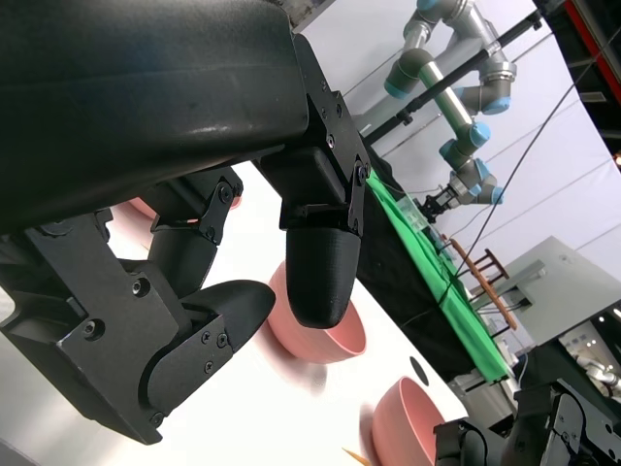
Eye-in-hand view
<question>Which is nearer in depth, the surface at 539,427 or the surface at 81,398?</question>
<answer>surface at 81,398</answer>
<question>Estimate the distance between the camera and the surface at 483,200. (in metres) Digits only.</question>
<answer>1.6</answer>
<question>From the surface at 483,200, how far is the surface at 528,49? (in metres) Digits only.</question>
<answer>1.0</answer>
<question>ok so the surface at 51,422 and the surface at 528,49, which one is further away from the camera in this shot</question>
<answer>surface at 528,49</answer>
